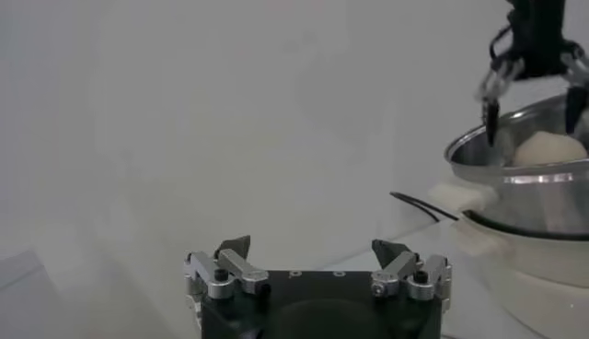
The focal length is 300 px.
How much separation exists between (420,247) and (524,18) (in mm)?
461

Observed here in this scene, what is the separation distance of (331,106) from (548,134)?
364 millimetres

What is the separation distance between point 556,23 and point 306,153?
1.422 ft

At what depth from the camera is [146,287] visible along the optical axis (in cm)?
67.3

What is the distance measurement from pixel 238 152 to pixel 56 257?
0.457m

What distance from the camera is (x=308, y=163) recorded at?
25.78 inches

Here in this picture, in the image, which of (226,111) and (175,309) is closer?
(226,111)

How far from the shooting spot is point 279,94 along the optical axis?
624 millimetres

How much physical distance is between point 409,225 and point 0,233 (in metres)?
0.895

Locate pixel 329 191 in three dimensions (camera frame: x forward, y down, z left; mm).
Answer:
(671, 45, -75)

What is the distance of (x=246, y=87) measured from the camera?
0.617 meters

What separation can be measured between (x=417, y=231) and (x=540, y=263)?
0.407 metres

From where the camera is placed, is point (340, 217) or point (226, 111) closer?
point (226, 111)

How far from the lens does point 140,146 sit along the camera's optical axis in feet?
2.027

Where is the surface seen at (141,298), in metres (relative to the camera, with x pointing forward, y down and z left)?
(0.677, 0.286, 0.349)

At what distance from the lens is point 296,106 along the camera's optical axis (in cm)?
63.1

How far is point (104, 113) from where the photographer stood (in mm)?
603

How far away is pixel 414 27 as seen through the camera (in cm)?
61.9

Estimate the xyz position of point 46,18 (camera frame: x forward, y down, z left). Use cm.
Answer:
(56.9, -28.8, 47.4)

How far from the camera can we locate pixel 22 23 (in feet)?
1.866
